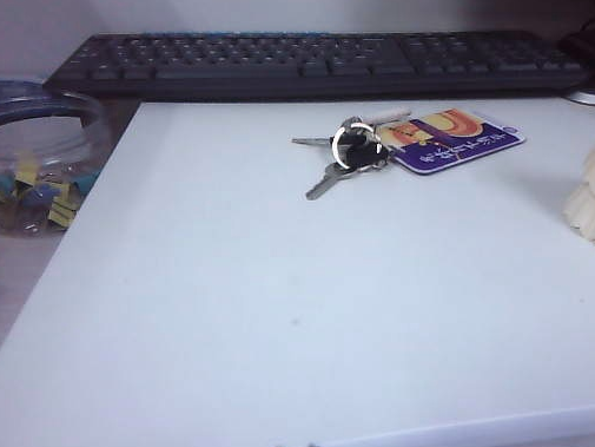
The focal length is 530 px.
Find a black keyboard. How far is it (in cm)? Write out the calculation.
Location: (180, 67)
Edge pixels: (59, 68), (580, 64)
Size in the image = √((580 - 59)² + (68 - 64)²) = 521 px
Real size ≈ 43.3 cm
Depth = focal length × real size / size in the image = 530 × 43.3 / 521 = 44.0 cm
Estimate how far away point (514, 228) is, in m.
0.309
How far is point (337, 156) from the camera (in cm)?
35.3
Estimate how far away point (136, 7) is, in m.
0.525
